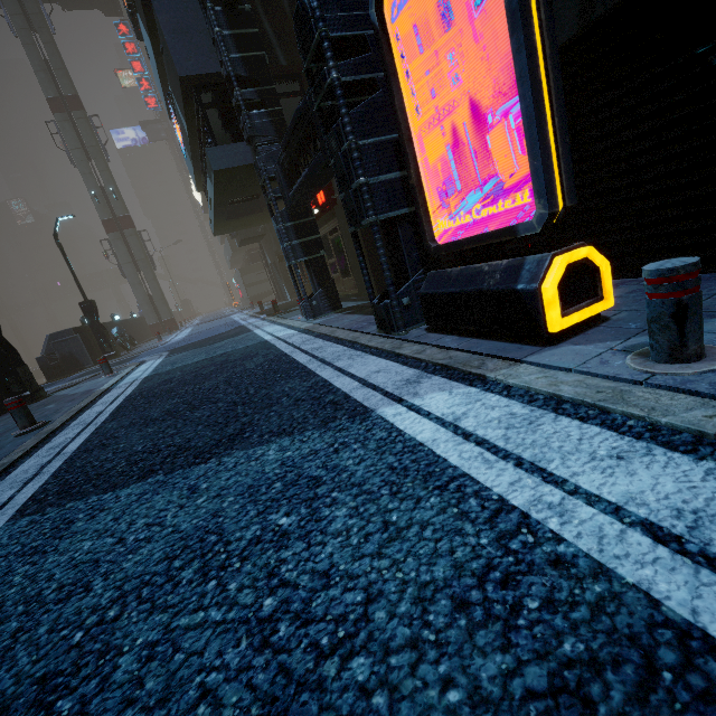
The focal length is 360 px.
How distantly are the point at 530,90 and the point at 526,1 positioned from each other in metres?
0.50

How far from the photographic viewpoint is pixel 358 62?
398 cm

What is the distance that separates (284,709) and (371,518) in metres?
0.72

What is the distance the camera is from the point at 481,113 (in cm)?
495

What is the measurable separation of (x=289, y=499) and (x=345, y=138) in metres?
3.87

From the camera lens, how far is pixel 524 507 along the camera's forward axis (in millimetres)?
1408

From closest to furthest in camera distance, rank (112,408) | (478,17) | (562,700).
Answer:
(562,700) → (478,17) → (112,408)

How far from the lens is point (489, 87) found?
4.59 m

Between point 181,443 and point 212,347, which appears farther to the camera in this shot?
point 212,347

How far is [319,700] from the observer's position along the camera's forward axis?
3.20 ft

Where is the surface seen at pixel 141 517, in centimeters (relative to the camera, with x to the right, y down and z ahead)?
(-133, 98, 220)

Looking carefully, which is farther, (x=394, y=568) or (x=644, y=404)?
(x=644, y=404)

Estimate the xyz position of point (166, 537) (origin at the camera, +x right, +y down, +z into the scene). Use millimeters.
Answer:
(-1028, 962, 1919)

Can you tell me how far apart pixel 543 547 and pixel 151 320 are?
35856 mm

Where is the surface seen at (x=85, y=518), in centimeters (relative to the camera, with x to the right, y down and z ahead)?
(-183, 108, 240)

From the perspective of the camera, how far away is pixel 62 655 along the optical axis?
54.2 inches

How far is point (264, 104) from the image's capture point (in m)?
8.23

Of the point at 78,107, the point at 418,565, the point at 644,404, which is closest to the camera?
the point at 418,565

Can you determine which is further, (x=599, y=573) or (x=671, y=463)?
(x=671, y=463)

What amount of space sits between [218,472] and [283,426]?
62 cm

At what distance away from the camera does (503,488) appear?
5.05 ft

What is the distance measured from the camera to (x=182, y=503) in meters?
2.21

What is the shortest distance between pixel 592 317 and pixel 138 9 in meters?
15.5
